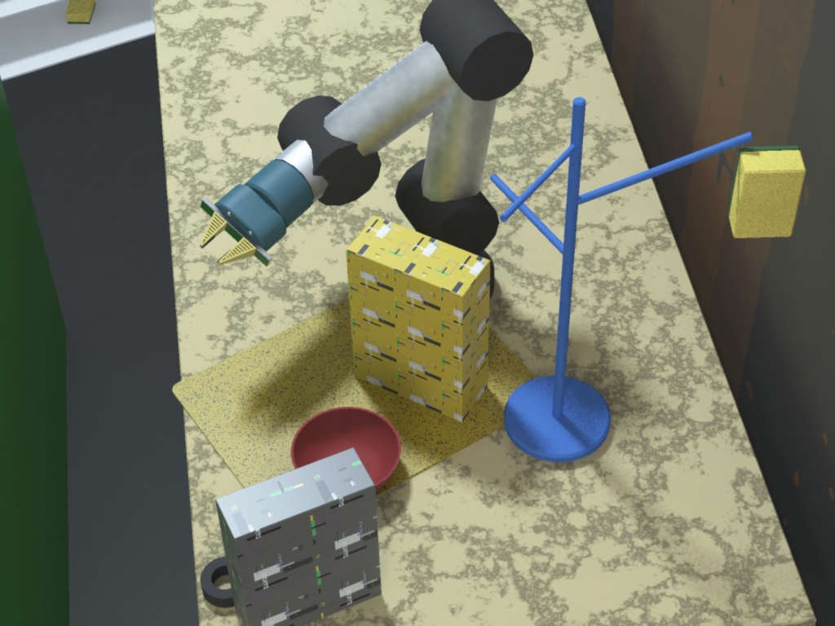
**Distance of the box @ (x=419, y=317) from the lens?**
1.9 m

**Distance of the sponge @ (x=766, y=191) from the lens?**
1.7 m

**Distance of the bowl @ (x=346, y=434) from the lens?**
2.0 m

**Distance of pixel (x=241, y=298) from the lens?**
2.2 m

